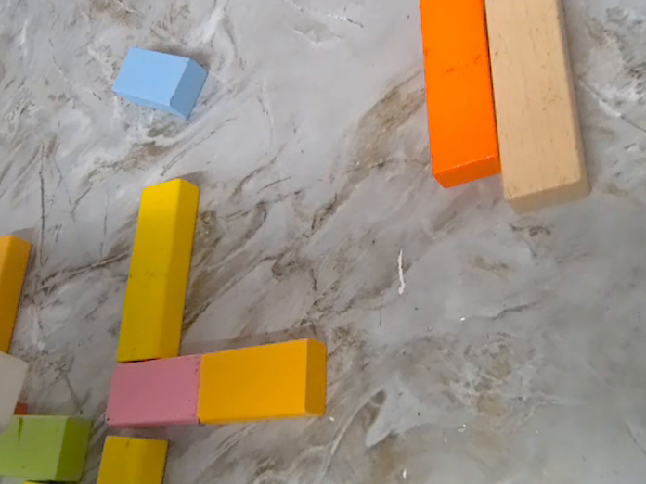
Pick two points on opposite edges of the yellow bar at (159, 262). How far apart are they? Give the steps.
Actual span ≈ 8.8 cm
Endpoints: (147, 359), (170, 180)
Span in the image = √((170 − 147)² + (359 − 180)²) = 180 px
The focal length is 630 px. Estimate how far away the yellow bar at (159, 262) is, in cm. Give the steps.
Depth = focal length × actual span ÷ span in the image = 630 × 8.8 ÷ 180 = 30.8 cm
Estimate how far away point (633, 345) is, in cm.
21.4
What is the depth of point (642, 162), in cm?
22.9
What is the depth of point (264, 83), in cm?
33.9
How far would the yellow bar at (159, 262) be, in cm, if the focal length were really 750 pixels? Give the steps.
Depth = focal length × actual span ÷ span in the image = 750 × 8.8 ÷ 180 = 36.7 cm
